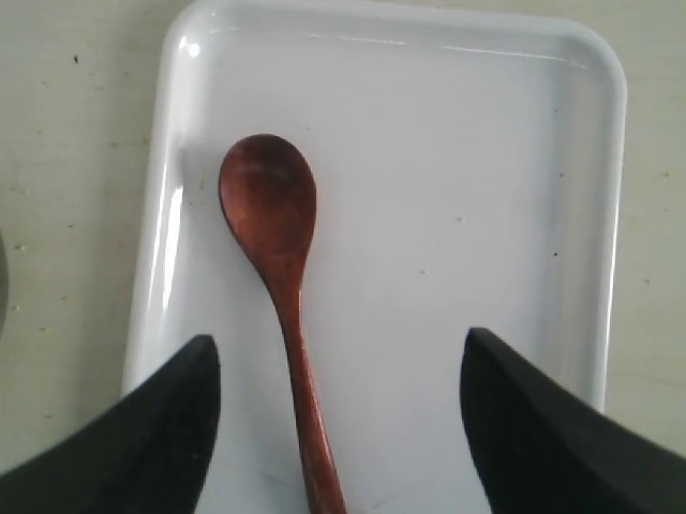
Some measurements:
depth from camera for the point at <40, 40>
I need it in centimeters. 24.6
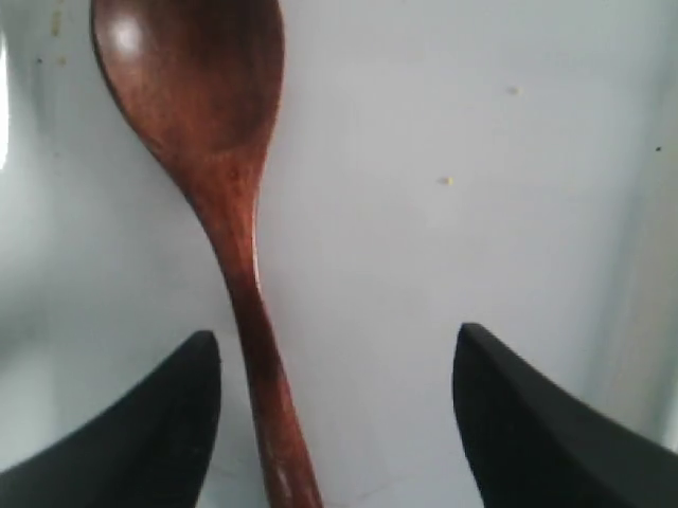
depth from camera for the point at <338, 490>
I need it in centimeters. 16.6
